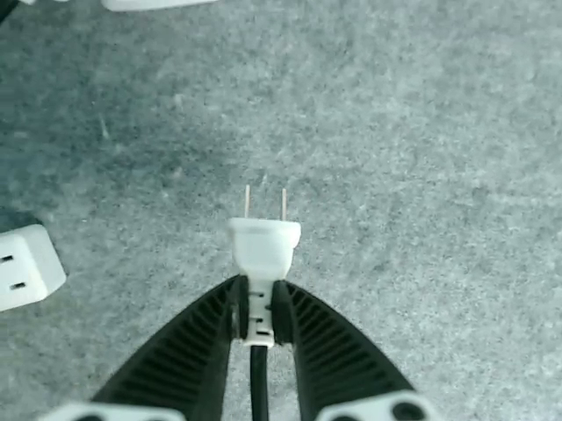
Determine whether the white two-prong plug seen at (264,245) is located at a distance greater than 200 mm from the camera.
A. No
B. Yes
Answer: A. No
does the white outlet socket seen at (25,267) exceed 200 mm in distance from the camera
A. No
B. Yes
Answer: A. No
Depth check: which is nearer the camera, the surface at (284,311) or the surface at (234,16)?
A. the surface at (284,311)
B. the surface at (234,16)
Answer: A. the surface at (284,311)
Would you say the surface at (374,404) lies more than 32 mm from where the camera is?
A. Yes
B. No
Answer: A. Yes
Please compare the surface at (460,123) and the surface at (162,338) and say which is nearer to the camera.
A. the surface at (162,338)
B. the surface at (460,123)
Answer: A. the surface at (162,338)
Please verify whether the lens is less than 89 mm from the surface at (493,333).
A. No
B. Yes
Answer: A. No
